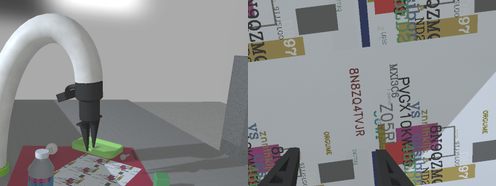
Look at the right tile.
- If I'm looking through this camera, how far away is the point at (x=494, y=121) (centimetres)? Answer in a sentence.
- The camera is separated from the point at (x=494, y=121) by 25.8 cm.
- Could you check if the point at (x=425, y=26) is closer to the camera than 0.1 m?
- no
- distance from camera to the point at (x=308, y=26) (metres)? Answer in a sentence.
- The z-distance from the camera to the point at (x=308, y=26) is 0.222 m.
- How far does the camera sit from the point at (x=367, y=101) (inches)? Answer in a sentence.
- Relative to the camera, the point at (x=367, y=101) sits at a depth of 9.5 in.
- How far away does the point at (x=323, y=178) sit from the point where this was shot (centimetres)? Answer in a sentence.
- In camera coordinates, the point at (x=323, y=178) has a depth of 25.7 cm.
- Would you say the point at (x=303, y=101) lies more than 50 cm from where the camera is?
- no
